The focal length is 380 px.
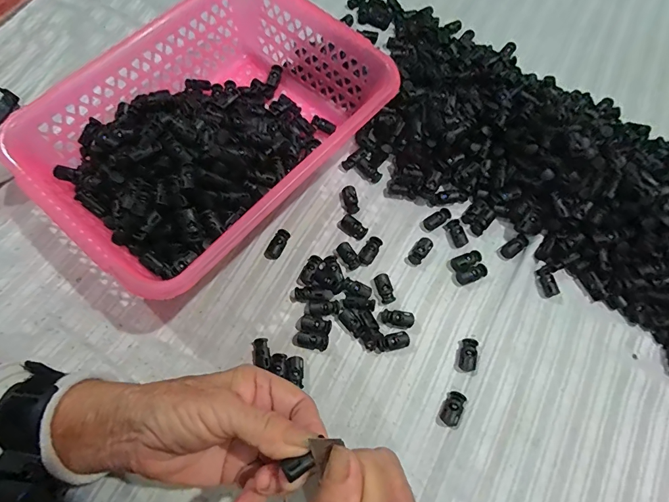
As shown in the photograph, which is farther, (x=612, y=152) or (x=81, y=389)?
(x=612, y=152)

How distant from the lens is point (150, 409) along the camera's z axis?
0.633ft

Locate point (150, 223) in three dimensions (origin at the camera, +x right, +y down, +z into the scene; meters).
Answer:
(-0.145, -0.021, 0.282)

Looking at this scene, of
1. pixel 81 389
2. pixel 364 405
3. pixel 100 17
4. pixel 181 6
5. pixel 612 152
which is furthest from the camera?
pixel 100 17

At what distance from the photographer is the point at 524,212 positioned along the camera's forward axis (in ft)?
1.258

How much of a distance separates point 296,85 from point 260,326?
266mm

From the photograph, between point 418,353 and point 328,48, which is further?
point 328,48

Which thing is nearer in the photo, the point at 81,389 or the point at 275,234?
the point at 81,389

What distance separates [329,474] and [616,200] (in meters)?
0.359

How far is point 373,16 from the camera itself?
0.482 meters

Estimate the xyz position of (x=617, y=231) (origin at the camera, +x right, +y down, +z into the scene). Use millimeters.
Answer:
(252, -16, 374)

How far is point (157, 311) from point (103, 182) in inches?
4.66

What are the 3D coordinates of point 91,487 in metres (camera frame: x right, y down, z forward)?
(-0.182, 0.177, 0.255)

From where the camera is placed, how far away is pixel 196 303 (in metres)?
0.326

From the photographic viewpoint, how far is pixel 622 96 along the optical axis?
0.490 metres

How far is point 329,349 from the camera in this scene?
1.072 ft

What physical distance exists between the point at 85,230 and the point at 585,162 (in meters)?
0.440

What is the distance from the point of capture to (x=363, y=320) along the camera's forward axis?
32.8 centimetres

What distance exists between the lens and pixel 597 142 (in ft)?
1.305

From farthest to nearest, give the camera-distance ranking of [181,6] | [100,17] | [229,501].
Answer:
[100,17], [181,6], [229,501]

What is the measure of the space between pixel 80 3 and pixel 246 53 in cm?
22.3

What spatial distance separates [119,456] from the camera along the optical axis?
20.0 cm

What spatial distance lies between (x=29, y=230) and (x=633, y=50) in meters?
0.716
